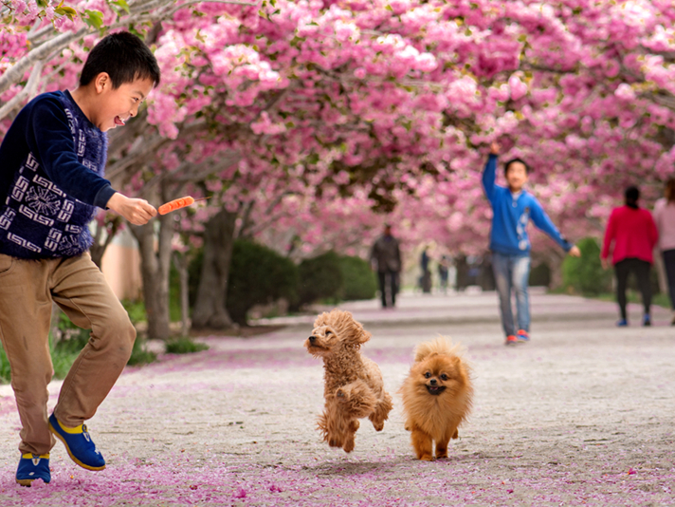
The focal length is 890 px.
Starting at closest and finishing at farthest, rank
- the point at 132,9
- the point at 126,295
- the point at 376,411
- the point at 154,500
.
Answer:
the point at 154,500 < the point at 376,411 < the point at 132,9 < the point at 126,295

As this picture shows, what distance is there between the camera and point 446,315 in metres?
20.7

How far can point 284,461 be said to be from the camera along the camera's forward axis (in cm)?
443

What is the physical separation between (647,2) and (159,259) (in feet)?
25.6

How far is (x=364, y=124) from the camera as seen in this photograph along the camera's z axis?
13066 mm

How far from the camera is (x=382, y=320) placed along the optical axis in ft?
61.8

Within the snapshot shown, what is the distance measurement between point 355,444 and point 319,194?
10.1 metres

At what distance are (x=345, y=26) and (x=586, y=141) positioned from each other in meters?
10.4

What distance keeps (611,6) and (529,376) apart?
6.21 m

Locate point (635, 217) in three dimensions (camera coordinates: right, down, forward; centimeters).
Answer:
(450, -54, 1340)

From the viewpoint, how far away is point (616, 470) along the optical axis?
3956 millimetres

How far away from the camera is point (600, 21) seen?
38.7 feet

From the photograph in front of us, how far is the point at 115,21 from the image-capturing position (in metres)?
6.07

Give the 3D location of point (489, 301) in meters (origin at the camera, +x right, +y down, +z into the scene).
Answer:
(5.43, 1.71, 31.79)

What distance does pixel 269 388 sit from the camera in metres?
7.44

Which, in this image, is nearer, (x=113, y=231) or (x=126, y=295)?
(x=113, y=231)

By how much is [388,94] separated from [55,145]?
7058mm

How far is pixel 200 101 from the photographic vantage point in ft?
29.8

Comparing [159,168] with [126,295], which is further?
[126,295]

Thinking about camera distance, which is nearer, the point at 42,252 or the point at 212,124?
the point at 42,252

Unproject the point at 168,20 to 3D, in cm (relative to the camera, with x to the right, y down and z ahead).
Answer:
(-161, -221, 850)

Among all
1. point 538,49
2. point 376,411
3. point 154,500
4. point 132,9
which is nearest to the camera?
point 154,500

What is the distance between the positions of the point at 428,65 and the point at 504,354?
326cm
